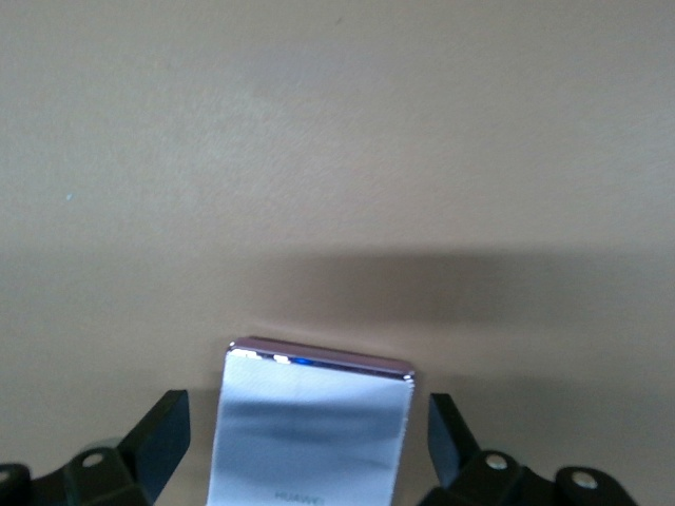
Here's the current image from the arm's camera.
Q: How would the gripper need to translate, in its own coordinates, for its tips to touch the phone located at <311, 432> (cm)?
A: 0.0cm left; 1.0cm down; 0.5cm back.
